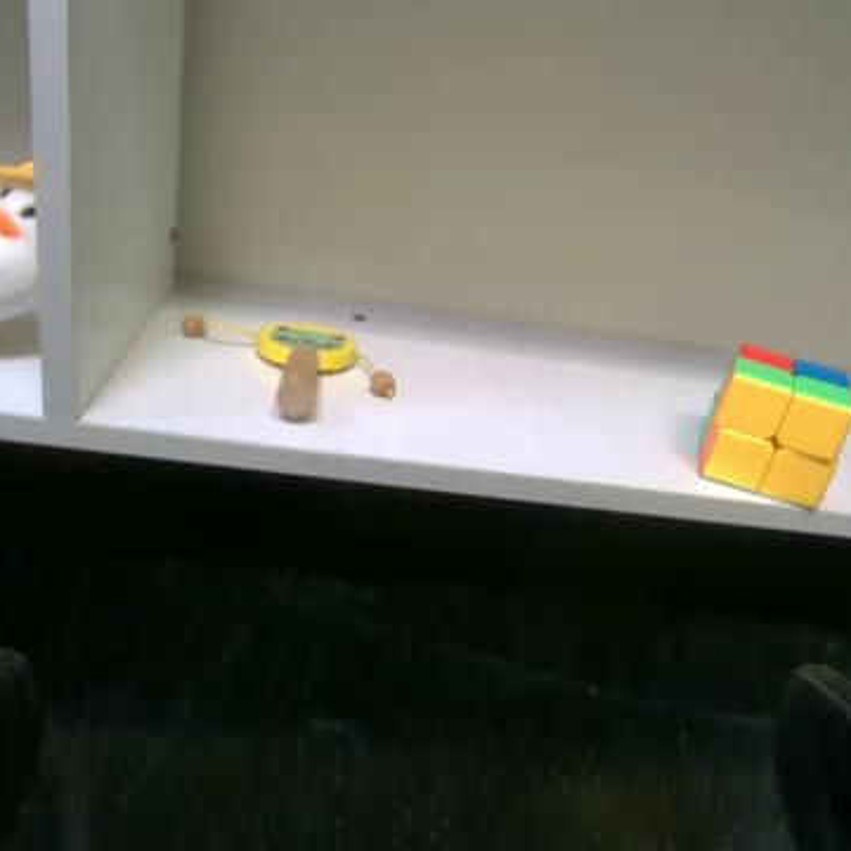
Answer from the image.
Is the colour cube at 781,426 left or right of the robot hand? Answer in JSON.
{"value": "right"}
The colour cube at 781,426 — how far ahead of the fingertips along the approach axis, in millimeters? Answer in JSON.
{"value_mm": 210}
